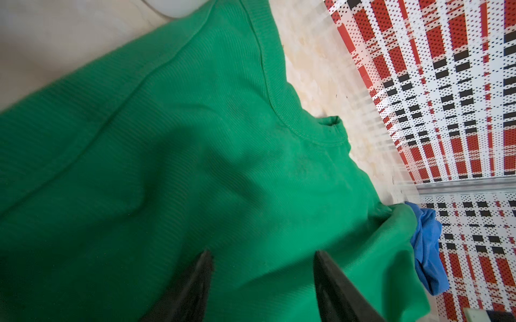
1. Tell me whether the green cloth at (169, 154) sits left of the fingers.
Yes
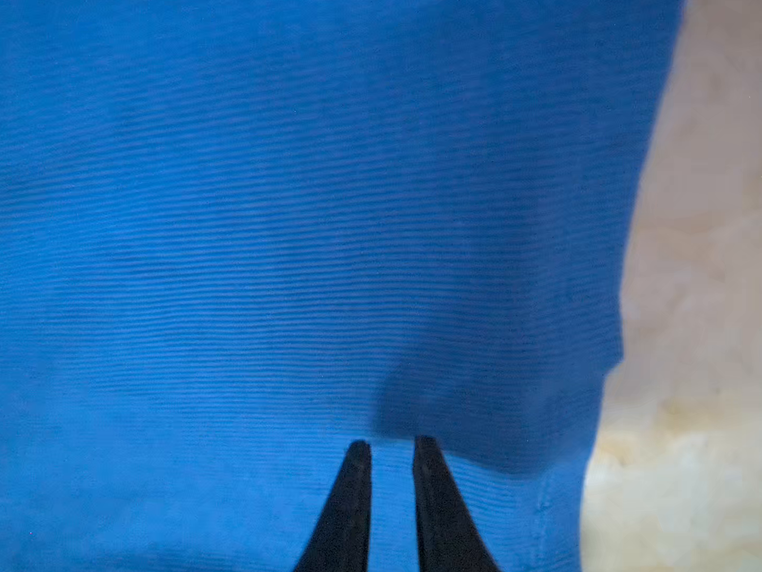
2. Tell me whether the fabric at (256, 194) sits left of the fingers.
Yes
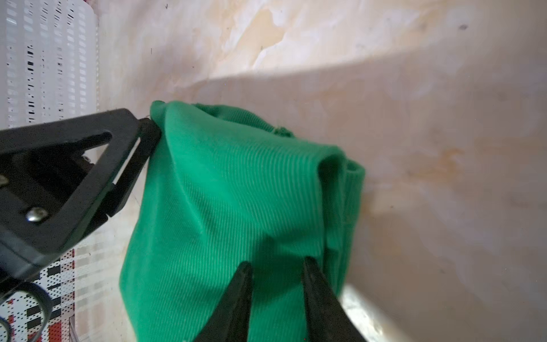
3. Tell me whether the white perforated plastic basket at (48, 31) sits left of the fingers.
Yes
